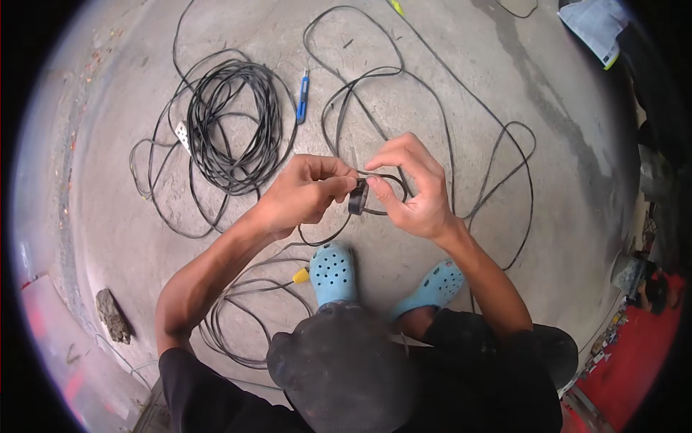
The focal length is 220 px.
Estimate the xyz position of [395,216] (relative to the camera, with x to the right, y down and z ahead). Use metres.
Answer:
(0.049, -0.005, 0.250)

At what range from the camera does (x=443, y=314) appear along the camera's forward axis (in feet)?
1.57

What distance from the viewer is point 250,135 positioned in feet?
1.59

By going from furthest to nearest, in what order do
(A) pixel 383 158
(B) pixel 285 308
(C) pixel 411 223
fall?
(B) pixel 285 308
(C) pixel 411 223
(A) pixel 383 158

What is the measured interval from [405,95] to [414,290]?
1.726 ft

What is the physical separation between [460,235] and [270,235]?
23.6 cm

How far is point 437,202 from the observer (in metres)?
0.23

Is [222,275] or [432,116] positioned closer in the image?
[222,275]

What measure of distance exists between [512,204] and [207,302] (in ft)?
2.60

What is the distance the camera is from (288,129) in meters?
0.49

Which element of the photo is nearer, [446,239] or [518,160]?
[446,239]

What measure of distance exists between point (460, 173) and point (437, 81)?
0.26 meters

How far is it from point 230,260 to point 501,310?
37.8cm

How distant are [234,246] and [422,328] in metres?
0.47

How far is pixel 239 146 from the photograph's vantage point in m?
0.49

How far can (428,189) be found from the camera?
0.723 ft

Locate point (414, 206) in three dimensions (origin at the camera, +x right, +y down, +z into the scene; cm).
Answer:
(7.0, -1.6, 24.6)

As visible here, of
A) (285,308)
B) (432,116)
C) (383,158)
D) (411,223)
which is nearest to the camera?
(383,158)

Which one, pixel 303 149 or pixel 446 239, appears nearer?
pixel 446 239

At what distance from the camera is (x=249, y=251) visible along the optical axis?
0.781ft

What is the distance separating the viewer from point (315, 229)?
0.55 m

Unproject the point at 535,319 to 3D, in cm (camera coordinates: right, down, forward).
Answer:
(83.0, 44.7, 66.9)

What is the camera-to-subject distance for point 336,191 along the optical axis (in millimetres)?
246
